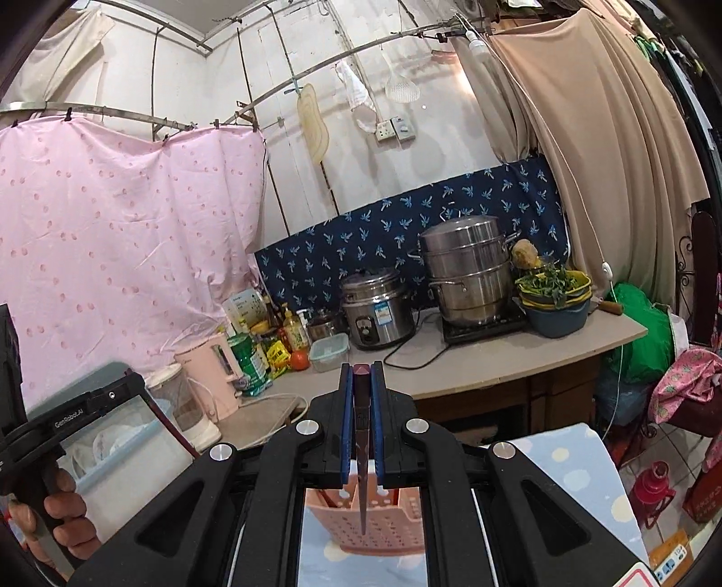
Distance from camera to the back counter at pixel column 519, row 357: does it exceed 40 centimetres? (yes/no)

Yes.

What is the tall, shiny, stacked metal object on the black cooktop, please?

A steel steamer pot

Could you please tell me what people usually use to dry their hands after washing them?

A towel

How much distance separates the camera from the rice cooker at pixel column 377, row 307? Tell me briefly.

It's 95.5 centimetres away.

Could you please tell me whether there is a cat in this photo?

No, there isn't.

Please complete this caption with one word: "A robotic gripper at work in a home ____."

Kitchen

